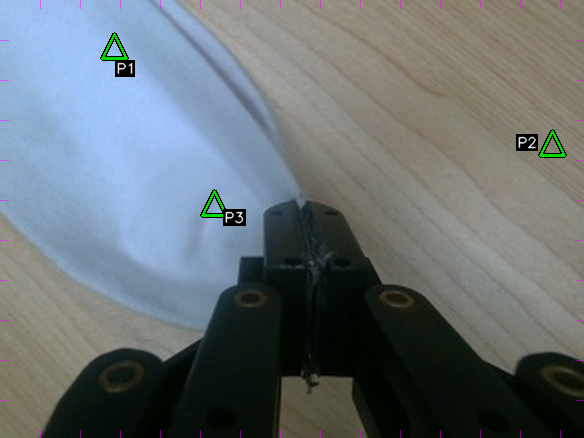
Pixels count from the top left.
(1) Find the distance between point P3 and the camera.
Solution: Roughly 0.11 m
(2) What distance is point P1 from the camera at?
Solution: Roughly 0.11 m
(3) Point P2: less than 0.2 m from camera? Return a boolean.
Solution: True
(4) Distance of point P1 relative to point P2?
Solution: Roughly 0.15 m
